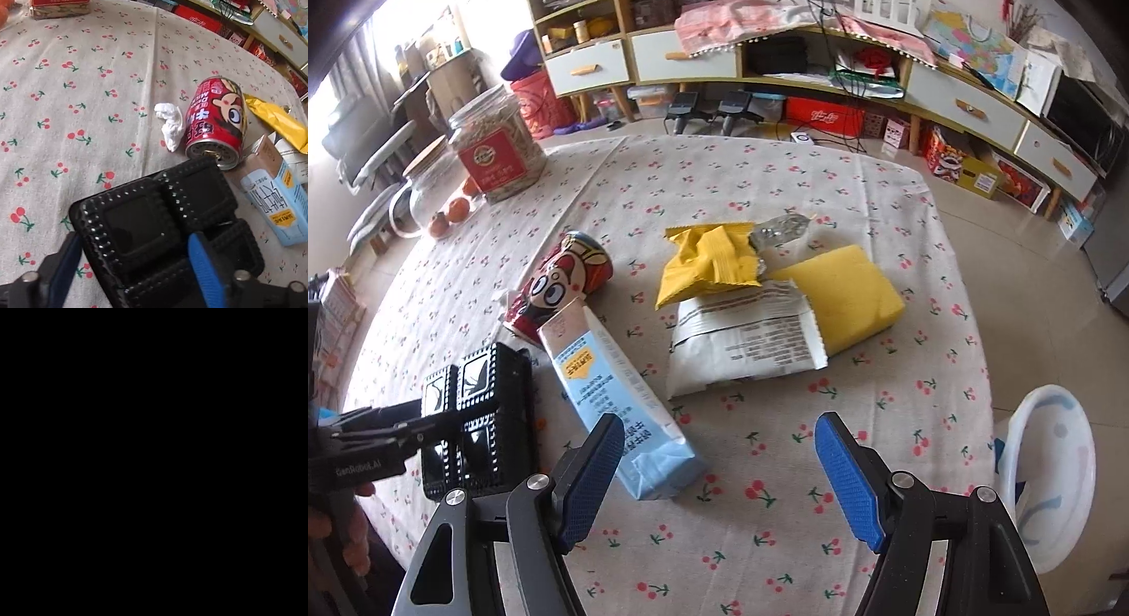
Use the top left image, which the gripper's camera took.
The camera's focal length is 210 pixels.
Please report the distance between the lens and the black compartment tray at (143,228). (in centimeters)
I'd estimate 10.8 centimeters.
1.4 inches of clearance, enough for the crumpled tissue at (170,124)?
yes
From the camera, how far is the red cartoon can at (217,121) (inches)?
6.0 inches, roughly.
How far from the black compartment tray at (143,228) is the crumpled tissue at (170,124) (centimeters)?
About 9.2 centimeters apart.
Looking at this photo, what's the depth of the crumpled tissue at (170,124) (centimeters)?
16.0 centimeters from the camera.
